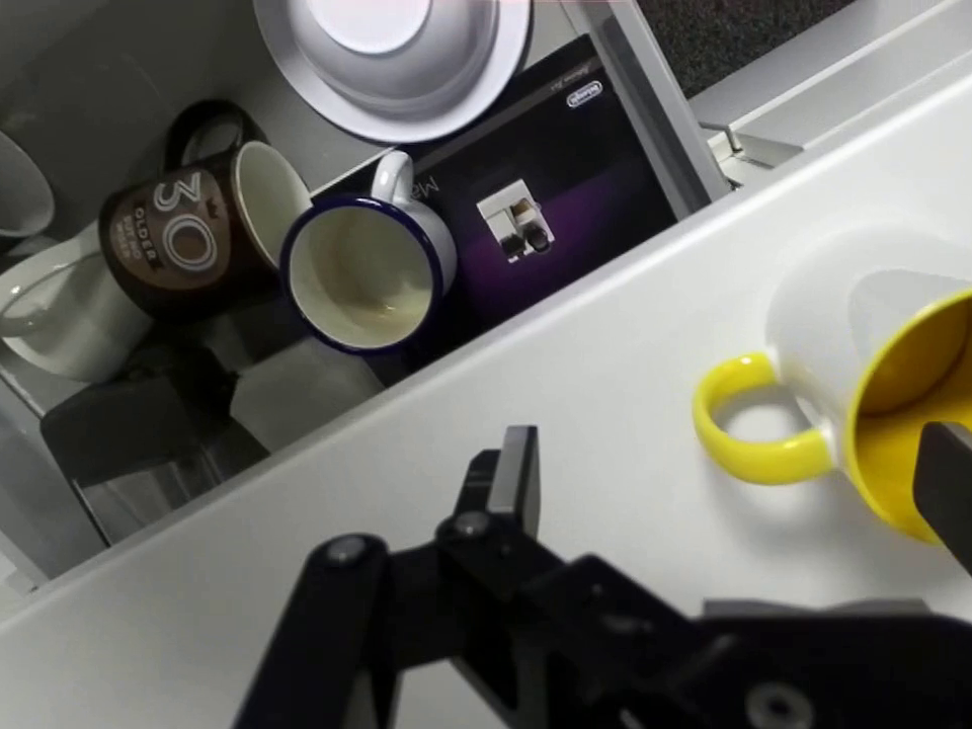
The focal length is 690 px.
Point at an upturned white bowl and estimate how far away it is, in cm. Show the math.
Location: (386, 61)
Opposite edges: (281, 71), (514, 71)
Size in pixels = 514 - 281 = 233 px
True size: about 14.5 cm
Distance from the camera = focal length * true size / size in pixels = 690 * 14.5 / 233 = 42.9 cm
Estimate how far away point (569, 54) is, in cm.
42.2
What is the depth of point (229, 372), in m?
0.500
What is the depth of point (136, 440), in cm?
43.9
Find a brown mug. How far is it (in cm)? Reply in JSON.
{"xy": [183, 233], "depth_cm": 38.1}
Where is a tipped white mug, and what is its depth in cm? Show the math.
Location: (62, 314)
Opposite edges: (28, 258), (101, 380)
Size in pixels = sqrt((101 - 28)^2 + (380 - 258)^2) = 142 px
True size: about 8.9 cm
Distance from the camera = focal length * true size / size in pixels = 690 * 8.9 / 142 = 43.2 cm
